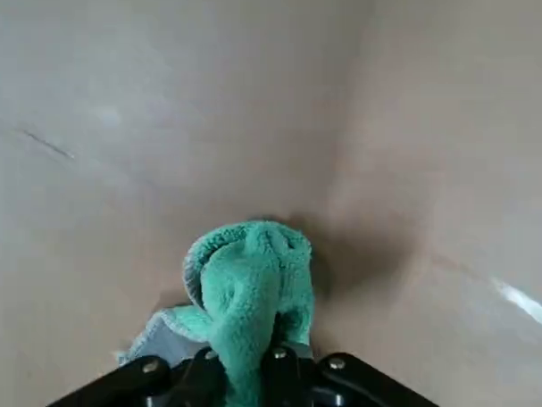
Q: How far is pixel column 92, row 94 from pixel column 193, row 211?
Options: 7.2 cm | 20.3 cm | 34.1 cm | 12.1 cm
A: 7.2 cm
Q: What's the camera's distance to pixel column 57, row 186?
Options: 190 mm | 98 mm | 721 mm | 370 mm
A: 190 mm
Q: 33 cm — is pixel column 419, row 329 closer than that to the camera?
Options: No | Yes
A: Yes
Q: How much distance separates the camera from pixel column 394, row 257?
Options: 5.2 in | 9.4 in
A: 5.2 in
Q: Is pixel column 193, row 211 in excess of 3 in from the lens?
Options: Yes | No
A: Yes
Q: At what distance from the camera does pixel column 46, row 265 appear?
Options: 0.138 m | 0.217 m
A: 0.217 m
